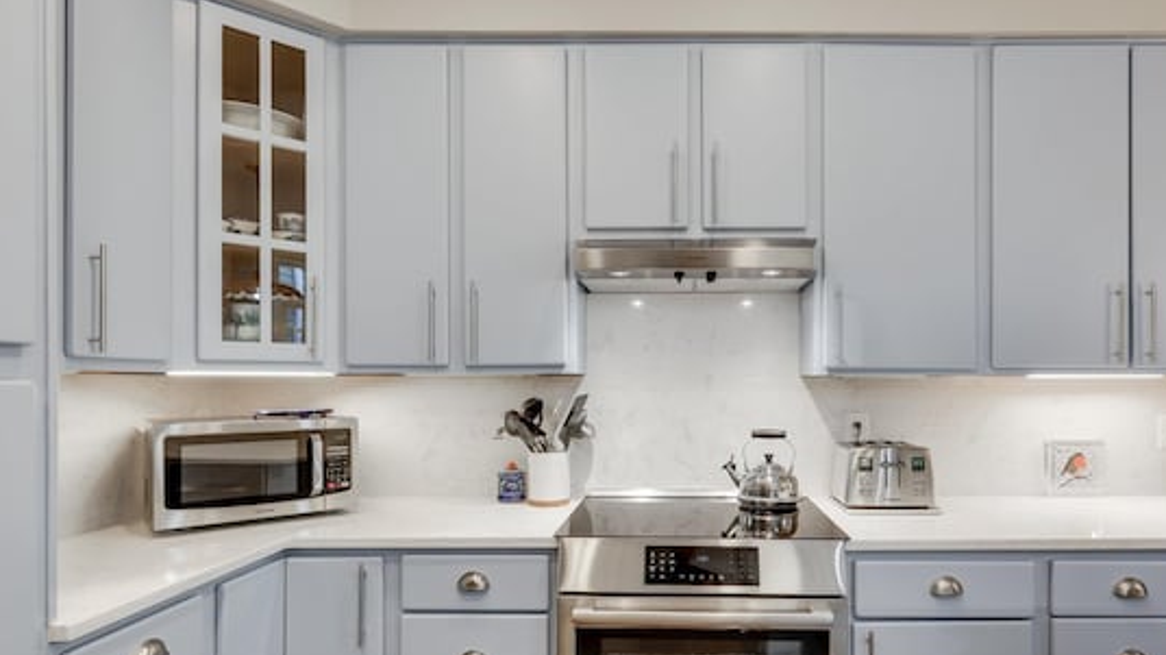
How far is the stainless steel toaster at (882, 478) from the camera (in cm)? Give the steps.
Endpoints: (832, 474), (933, 474)
Actual span ≈ 30.8 cm
Span in the image = 933 - 832 = 101 px
Focal length ≈ 740 px
Depth = focal length * actual span / span in the image = 740 * 30.8 / 101 = 225.7 cm
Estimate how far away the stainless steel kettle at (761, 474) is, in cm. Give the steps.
Endpoints: (761, 428), (761, 509)
Actual span ≈ 24.4 cm
Span in the image = 509 - 428 = 81 px
Depth = focal length * actual span / span in the image = 740 * 24.4 / 81 = 222.9 cm
